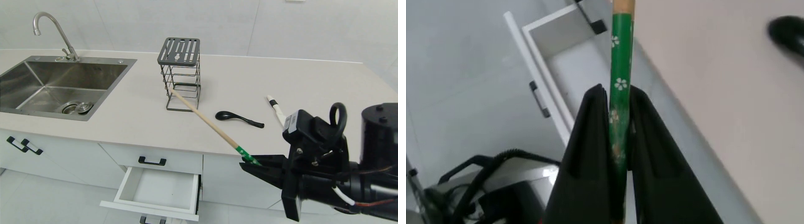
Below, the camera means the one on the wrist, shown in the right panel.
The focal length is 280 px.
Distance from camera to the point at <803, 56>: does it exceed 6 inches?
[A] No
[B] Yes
B
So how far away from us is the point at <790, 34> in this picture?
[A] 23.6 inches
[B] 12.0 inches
B
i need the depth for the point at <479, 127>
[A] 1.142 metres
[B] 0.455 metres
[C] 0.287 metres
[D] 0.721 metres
A
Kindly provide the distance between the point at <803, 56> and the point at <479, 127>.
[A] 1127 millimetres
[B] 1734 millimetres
A
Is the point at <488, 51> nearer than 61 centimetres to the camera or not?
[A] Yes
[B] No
B
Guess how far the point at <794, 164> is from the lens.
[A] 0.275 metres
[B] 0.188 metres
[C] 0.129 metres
A
